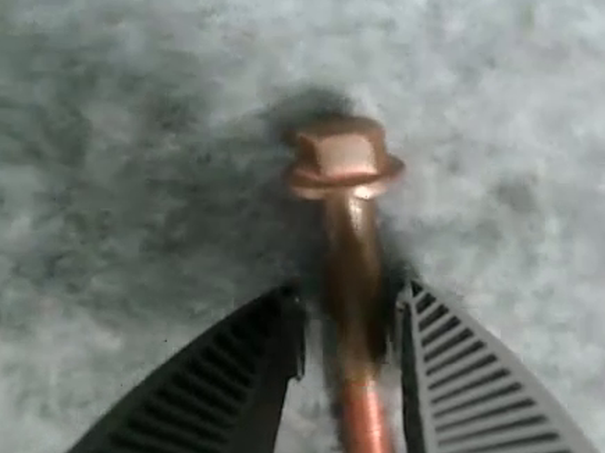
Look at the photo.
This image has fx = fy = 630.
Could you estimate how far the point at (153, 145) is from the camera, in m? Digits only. 0.122
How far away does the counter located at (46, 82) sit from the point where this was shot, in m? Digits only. 0.118
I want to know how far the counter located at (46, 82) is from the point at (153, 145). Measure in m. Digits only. 0.022
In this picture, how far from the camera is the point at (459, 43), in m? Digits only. 0.120
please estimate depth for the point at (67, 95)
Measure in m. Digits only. 0.119
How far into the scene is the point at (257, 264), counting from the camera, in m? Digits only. 0.128
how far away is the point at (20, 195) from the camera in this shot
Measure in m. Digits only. 0.123
